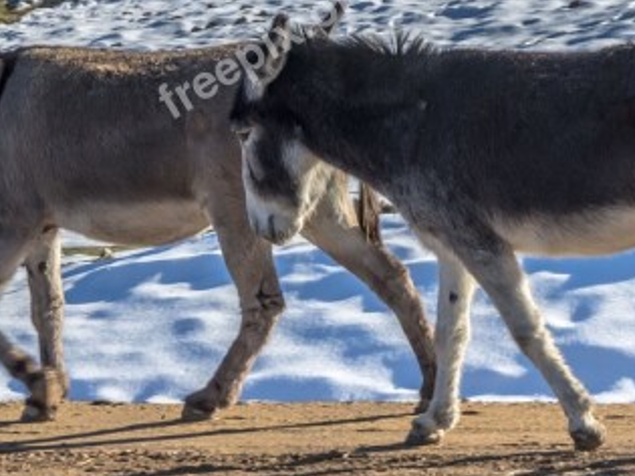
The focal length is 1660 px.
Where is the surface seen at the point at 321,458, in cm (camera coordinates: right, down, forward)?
(2, 101, 768)

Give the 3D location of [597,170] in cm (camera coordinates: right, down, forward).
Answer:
(116, -28, 684)

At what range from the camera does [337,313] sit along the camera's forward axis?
10695 millimetres

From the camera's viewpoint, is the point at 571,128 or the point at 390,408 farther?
the point at 390,408

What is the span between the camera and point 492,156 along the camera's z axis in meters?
7.15

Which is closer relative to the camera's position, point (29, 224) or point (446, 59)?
point (446, 59)

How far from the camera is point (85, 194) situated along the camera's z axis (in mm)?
8893

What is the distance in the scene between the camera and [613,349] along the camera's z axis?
31.6 ft

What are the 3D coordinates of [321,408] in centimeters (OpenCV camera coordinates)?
(2, 93, 917)

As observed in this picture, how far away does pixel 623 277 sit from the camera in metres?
10.6

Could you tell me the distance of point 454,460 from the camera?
7.37 meters

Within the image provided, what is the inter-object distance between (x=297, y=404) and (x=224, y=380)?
64 centimetres

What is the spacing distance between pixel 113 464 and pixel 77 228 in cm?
166

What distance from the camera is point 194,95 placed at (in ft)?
28.3

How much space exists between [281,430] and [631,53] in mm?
2812

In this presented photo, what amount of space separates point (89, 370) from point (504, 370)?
2601 mm

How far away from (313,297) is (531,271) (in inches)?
57.8

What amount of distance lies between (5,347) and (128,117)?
4.66 feet

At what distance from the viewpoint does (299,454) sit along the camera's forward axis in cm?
782

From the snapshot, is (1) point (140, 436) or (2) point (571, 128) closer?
(2) point (571, 128)

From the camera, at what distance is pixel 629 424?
809 cm
